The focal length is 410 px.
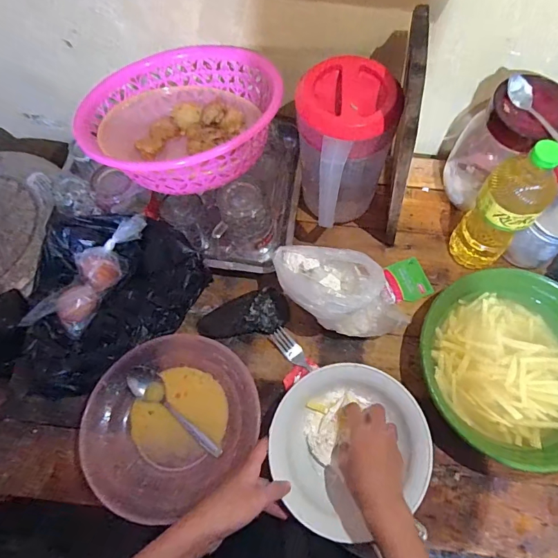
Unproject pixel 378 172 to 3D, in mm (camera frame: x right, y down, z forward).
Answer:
(146, -156, 590)

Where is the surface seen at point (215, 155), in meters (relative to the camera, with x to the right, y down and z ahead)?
(-0.073, -0.143, 0.479)

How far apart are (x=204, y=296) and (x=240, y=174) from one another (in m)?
0.206

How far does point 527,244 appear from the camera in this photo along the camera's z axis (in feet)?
1.978

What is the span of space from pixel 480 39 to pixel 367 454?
547 mm

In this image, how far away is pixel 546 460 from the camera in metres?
0.481

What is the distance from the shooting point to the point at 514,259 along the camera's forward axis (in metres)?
0.619

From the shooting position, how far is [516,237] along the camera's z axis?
1.969 ft

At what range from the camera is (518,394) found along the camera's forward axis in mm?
525

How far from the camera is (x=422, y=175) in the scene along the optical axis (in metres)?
0.700

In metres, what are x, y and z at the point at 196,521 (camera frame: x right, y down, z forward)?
(-0.078, 0.232, 0.417)

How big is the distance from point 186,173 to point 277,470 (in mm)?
368

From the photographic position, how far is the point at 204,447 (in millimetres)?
564

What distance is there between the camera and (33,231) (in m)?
0.764

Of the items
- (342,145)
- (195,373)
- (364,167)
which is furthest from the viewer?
(195,373)

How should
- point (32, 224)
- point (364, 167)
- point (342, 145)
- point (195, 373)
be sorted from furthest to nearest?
point (32, 224) > point (195, 373) > point (364, 167) > point (342, 145)

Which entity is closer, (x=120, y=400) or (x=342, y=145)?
(x=342, y=145)

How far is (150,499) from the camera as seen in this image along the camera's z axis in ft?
1.761

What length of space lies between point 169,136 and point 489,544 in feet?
2.250

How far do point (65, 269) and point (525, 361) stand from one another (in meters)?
0.659

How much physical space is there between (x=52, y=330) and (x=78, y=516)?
3.202 feet

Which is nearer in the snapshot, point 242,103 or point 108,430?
point 108,430
